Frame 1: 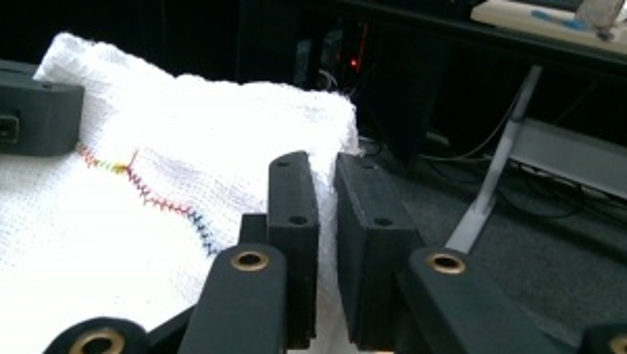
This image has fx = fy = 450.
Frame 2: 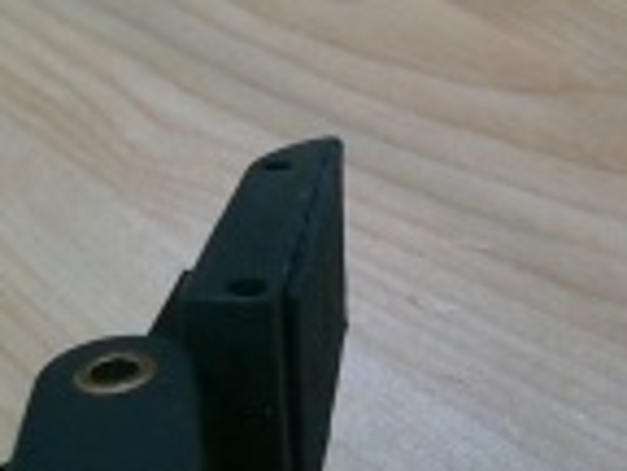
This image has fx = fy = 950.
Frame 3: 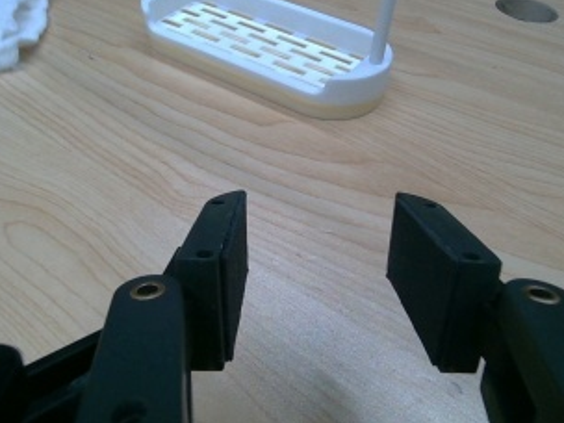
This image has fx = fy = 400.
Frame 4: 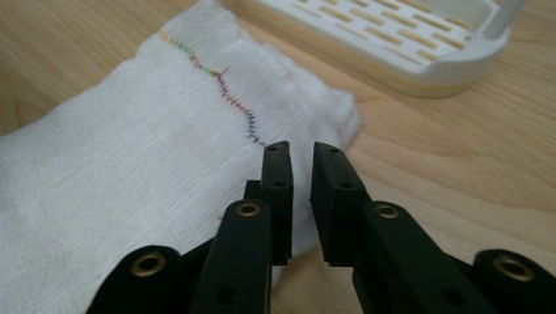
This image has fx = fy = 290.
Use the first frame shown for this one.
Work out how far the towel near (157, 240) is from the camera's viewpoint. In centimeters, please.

12.1 cm

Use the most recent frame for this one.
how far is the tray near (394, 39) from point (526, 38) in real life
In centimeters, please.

8.7 cm

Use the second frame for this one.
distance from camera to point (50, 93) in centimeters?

19.6 cm

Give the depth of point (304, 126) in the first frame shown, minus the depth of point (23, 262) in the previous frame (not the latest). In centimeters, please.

-4.1 cm

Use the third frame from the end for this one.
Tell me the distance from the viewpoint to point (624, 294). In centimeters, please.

16.4 cm

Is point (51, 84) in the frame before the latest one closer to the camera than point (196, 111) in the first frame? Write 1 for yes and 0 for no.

0

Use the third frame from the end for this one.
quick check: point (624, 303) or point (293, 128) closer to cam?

Point (624, 303)

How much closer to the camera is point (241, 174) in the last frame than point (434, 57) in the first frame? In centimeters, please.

128.6 cm

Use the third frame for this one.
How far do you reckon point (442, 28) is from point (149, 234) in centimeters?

26.3 cm

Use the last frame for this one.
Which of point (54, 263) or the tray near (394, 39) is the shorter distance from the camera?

Point (54, 263)

